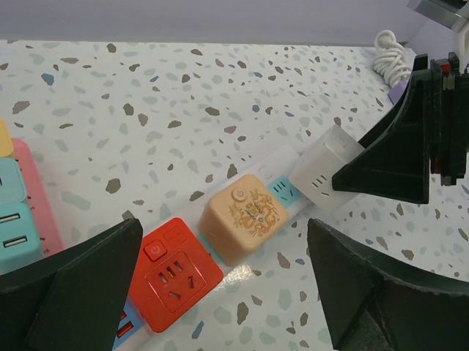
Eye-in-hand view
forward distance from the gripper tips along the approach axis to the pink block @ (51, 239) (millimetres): 40
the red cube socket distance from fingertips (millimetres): 73
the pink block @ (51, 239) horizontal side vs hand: left
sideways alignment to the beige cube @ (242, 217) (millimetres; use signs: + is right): +11
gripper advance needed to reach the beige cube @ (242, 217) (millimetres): 52
